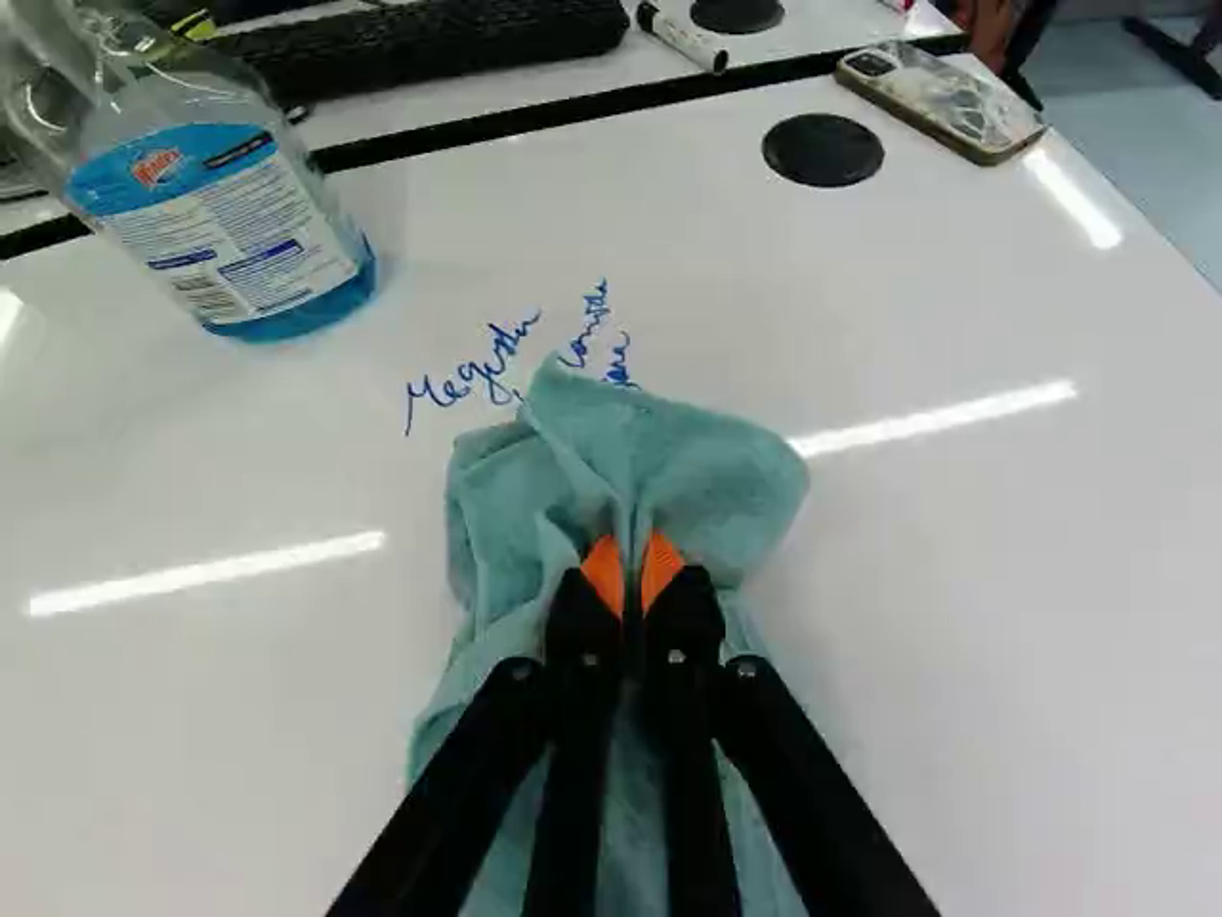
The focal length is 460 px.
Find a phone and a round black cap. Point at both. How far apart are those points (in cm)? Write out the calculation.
Phone: at (942, 98), depth ≈ 35.0 cm
Round black cap: at (823, 151), depth ≈ 34.4 cm
Offset in the image plane ≈ 11.1 cm
Depth offset = 35.0 - 34.4 = 0.6 cm
Total distance = √(offset in the image plane² + depth offset²) = √(11.1² + 0.6²) = 11.1 cm
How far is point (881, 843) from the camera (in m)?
0.084
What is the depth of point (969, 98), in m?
0.349
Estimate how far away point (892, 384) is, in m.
0.259
